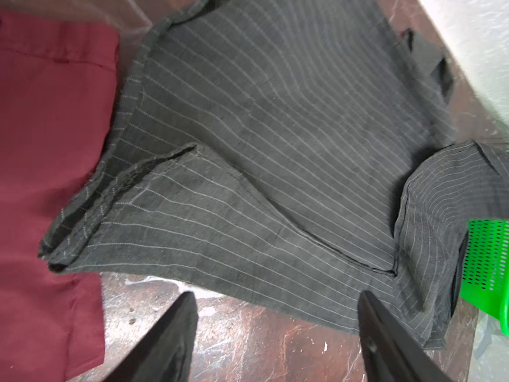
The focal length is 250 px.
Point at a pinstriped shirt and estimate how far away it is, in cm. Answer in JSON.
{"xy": [285, 184], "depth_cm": 26.9}
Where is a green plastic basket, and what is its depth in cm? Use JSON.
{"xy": [501, 284], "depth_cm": 47.3}
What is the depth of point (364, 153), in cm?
34.3
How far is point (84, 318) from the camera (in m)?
0.17
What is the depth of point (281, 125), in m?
0.26
